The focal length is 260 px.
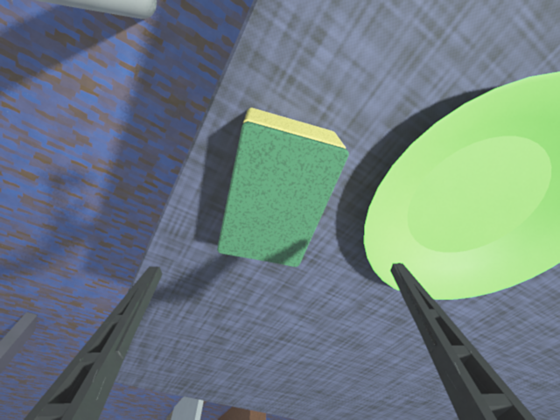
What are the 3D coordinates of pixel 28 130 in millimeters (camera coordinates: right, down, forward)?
(-806, -254, 825)

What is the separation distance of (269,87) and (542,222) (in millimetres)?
242

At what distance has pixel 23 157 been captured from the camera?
0.87 m

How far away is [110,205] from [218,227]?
97.7cm

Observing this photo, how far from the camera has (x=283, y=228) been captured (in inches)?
6.63

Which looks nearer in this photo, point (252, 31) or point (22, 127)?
point (252, 31)

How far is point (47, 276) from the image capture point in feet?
3.87

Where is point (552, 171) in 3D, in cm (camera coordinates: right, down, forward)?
(20.0, -2.9, 18.9)

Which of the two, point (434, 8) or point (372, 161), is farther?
point (372, 161)

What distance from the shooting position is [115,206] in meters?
0.99

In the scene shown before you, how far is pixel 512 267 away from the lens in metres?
0.23

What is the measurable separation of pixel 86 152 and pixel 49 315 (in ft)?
3.37

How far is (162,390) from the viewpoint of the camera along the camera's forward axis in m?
0.37

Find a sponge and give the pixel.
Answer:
(279,187)

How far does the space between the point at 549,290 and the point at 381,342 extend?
18.4 cm

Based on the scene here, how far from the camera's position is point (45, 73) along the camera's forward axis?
0.74 m

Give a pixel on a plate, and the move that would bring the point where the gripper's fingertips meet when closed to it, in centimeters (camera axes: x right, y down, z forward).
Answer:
(475, 195), offset (15.3, -3.8, 8.0)

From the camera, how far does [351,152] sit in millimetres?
181

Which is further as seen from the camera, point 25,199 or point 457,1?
point 25,199
